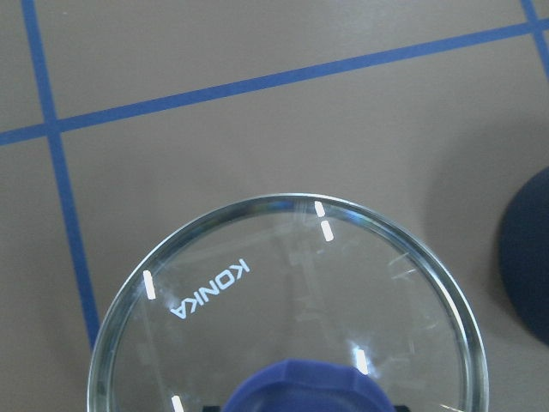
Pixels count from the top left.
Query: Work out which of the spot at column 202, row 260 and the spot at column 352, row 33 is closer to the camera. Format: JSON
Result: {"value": "spot at column 202, row 260"}
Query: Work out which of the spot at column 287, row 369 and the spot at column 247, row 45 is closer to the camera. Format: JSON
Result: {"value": "spot at column 287, row 369"}
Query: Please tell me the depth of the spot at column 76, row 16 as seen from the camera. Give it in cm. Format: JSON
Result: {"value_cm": 31.4}
